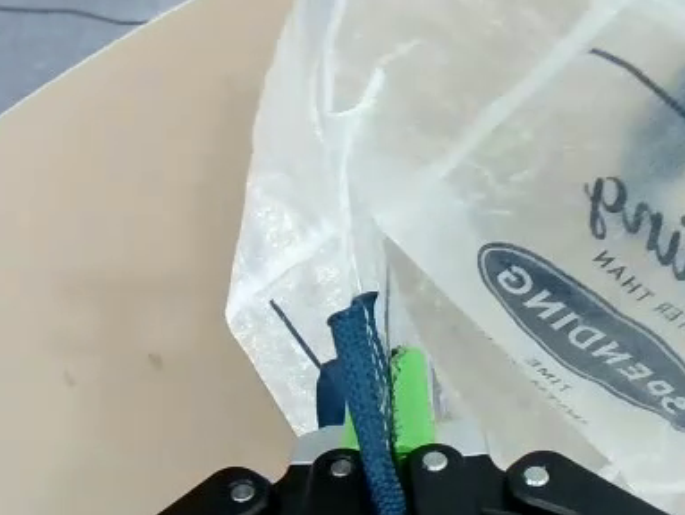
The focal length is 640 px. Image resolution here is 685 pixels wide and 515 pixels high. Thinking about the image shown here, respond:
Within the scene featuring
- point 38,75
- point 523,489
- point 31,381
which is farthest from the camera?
point 38,75

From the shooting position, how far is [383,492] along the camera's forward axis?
0.106 meters

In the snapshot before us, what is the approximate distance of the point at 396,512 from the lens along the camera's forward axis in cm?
10.4

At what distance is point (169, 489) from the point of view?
1.237ft

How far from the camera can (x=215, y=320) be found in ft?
1.276

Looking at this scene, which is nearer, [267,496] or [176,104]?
[267,496]

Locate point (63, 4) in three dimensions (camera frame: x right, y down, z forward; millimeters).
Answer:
(-651, -563, 1309)

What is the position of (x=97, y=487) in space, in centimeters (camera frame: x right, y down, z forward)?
(-15.8, 14.3, 37.3)

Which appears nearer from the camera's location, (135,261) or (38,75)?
(135,261)

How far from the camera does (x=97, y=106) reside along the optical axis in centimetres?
39.3

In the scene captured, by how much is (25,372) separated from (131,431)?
78mm

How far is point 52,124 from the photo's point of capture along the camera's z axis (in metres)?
0.390

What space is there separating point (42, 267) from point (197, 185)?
0.114m

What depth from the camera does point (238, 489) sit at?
0.106m

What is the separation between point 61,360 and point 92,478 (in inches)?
2.98

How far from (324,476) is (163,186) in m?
0.315

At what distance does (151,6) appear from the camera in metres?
1.327
